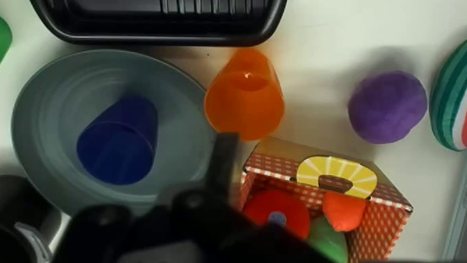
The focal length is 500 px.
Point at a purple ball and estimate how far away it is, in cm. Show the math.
Position in the image: (387, 106)
Opposite edges: (357, 134), (415, 76)
Apparent span = √((415 − 357)² + (134 − 76)²) = 82 px
Actual span ≈ 8.3 cm
Distance from the camera = focal length × actual span / apparent span = 500 × 8.3 / 82 = 50.6 cm
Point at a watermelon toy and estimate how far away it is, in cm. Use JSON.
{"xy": [460, 91], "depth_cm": 50.1}
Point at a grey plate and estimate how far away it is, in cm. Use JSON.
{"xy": [50, 133], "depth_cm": 58.7}
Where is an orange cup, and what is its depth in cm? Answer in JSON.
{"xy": [245, 95], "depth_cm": 54.9}
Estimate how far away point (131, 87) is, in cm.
56.4
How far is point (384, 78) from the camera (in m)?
0.512
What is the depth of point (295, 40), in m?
0.535
